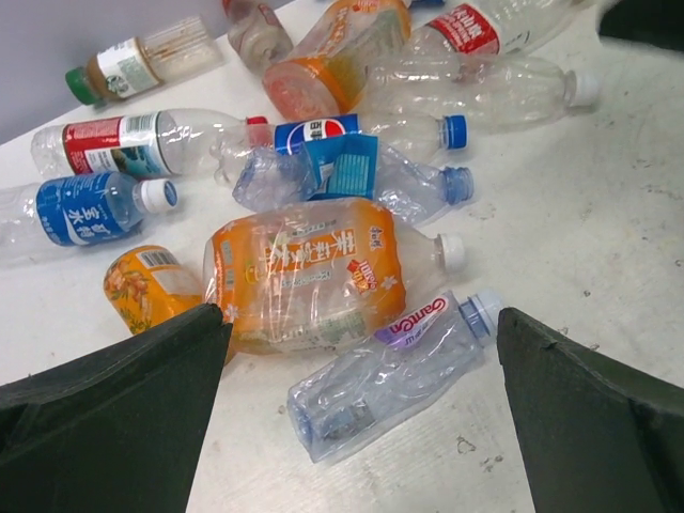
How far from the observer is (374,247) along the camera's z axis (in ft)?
1.092

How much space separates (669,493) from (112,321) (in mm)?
458

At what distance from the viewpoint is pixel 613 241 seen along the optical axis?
1.209ft

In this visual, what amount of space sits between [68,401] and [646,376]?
0.102m

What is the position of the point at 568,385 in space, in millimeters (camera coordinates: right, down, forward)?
(46, 26, 89)

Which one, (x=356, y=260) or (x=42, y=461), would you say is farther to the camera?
(x=356, y=260)

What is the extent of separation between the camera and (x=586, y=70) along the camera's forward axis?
0.454 m

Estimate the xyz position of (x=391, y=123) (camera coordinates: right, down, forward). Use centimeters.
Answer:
(4.5, -11.9, 41.5)

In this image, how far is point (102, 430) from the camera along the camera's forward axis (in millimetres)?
85

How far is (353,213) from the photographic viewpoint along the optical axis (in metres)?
0.348

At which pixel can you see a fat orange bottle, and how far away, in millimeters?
[304, 273], 345 millimeters

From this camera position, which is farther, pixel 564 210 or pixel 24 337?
pixel 24 337

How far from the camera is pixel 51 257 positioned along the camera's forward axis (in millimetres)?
489

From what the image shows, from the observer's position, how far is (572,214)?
387 mm

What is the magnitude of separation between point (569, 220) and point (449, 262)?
0.124 meters

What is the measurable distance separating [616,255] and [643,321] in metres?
0.057

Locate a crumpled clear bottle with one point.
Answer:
[389,369]

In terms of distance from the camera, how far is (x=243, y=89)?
0.540 metres

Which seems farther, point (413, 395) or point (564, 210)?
point (564, 210)
